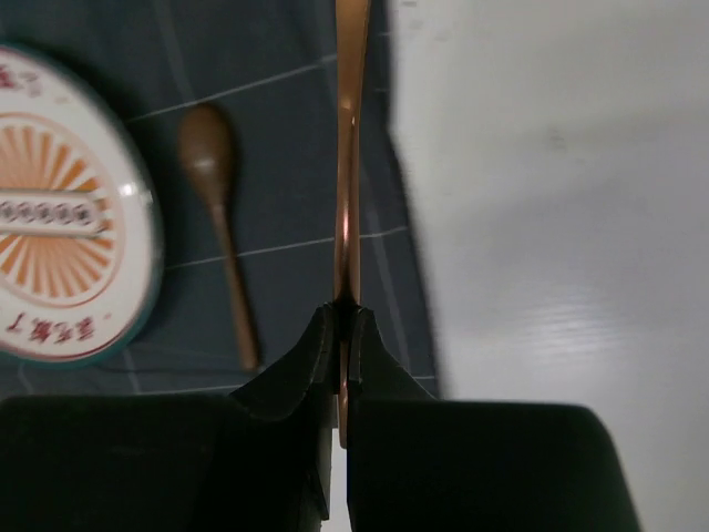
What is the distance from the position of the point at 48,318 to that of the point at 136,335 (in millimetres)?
64

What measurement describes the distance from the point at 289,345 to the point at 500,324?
12.6 cm

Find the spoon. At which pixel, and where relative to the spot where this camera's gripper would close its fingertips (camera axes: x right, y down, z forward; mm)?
(217,187), offset (-76, -61, 91)

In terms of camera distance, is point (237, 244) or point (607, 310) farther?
point (237, 244)

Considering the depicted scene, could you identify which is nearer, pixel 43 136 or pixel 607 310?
pixel 607 310

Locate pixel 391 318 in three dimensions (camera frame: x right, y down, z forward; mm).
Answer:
(15, 32, 247)

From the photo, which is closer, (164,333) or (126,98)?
(126,98)

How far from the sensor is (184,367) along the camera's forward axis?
0.290 m

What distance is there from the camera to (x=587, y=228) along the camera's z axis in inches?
8.65

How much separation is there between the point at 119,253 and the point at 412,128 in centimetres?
19.4

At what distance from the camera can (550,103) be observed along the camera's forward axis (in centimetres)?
20.6

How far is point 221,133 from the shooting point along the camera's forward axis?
233mm

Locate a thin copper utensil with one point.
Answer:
(348, 166)

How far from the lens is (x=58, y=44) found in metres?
0.238

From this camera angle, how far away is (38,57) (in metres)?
0.233

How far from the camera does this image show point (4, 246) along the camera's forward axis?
28.7 centimetres

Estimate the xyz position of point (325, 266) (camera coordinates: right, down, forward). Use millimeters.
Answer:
(-22, 2, 248)

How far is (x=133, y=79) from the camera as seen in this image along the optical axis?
0.237 m

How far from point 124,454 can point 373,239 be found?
0.677ft
